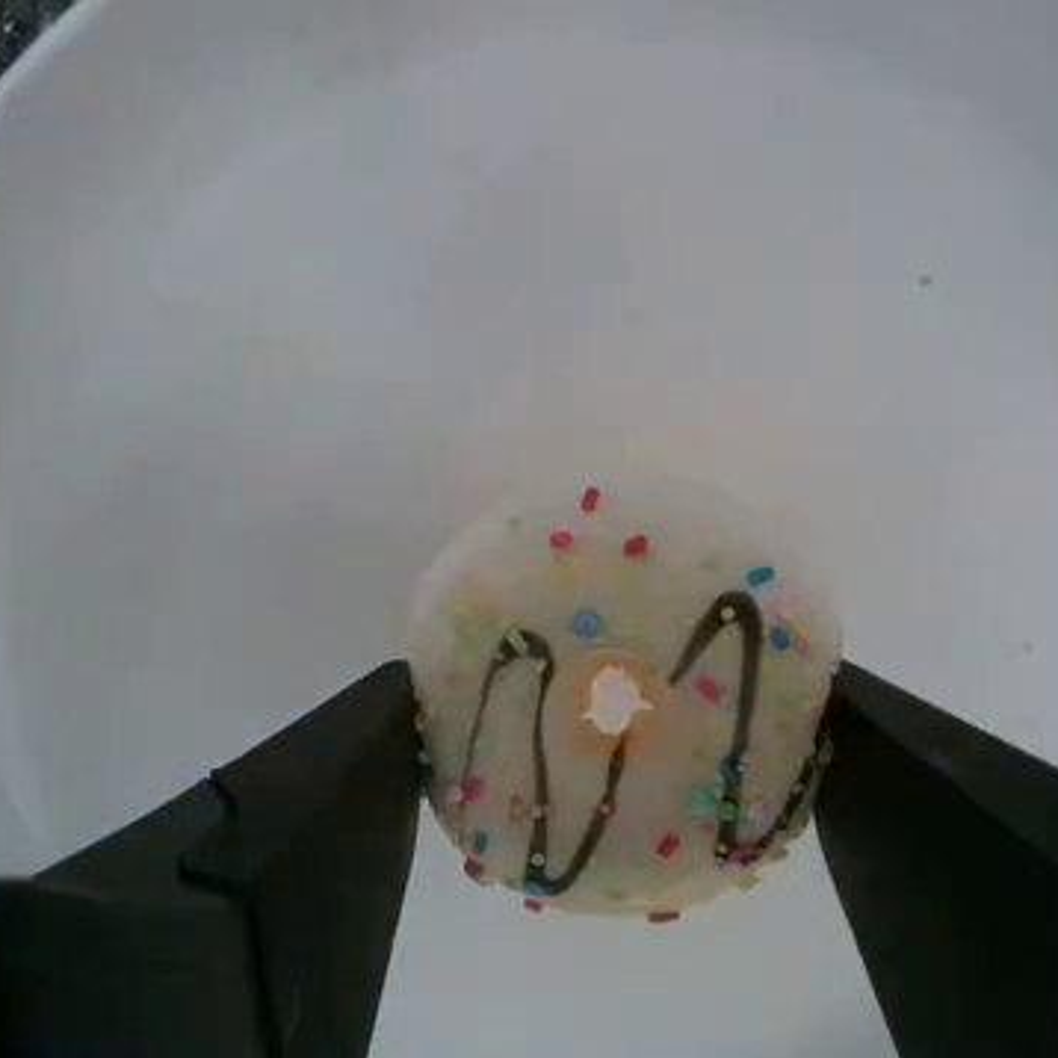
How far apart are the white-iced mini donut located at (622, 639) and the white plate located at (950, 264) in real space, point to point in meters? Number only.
0.056
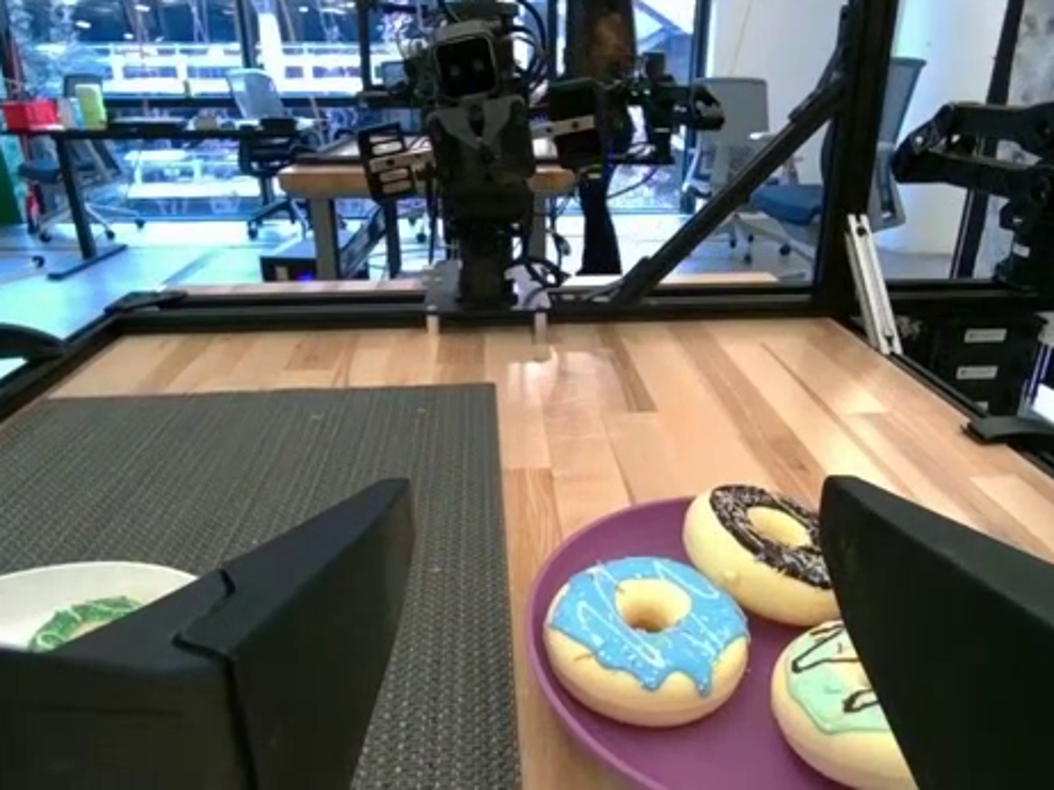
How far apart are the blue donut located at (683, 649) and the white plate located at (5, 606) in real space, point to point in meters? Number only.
0.297
